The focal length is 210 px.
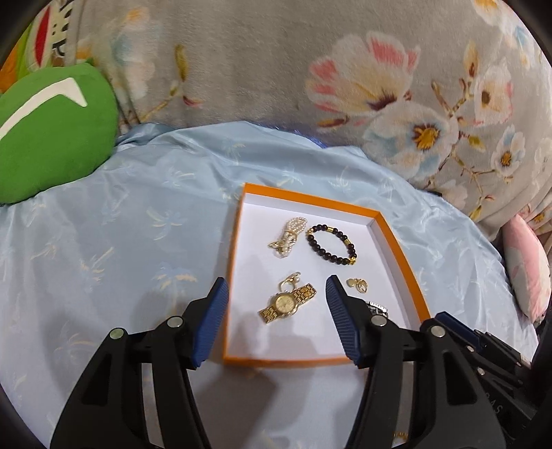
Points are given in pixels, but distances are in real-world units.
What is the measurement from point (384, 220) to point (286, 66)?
0.933ft

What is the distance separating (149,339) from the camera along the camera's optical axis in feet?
0.218

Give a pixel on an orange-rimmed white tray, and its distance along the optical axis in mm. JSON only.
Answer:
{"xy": [397, 250], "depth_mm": 247}

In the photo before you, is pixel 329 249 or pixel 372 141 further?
pixel 372 141

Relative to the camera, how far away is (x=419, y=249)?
0.302 m

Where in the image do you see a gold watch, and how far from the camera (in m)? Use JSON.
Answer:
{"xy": [288, 303], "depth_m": 0.178}

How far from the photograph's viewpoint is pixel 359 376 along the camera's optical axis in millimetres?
140

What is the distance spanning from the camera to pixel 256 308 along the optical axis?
0.575 feet

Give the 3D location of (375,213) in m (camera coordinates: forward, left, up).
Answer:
(0.300, -0.152, 0.016)

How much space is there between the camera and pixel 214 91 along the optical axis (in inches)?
11.92

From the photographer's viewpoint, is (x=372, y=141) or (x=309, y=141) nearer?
(x=309, y=141)

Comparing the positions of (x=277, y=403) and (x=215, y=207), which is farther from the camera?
(x=215, y=207)

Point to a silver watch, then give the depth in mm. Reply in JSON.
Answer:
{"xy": [377, 308], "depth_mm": 200}

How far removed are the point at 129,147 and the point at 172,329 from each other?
38.4 centimetres

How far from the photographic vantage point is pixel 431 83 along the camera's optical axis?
0.239 metres

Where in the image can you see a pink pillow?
(527, 269)

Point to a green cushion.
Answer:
(48,134)

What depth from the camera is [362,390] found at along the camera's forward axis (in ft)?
0.426

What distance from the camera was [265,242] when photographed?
9.35 inches

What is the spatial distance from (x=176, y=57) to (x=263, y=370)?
0.439m

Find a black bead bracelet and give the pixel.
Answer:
(331, 244)

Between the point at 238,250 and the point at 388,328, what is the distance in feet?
0.567

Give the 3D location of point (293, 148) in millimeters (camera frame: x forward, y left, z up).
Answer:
(309, -27, 116)
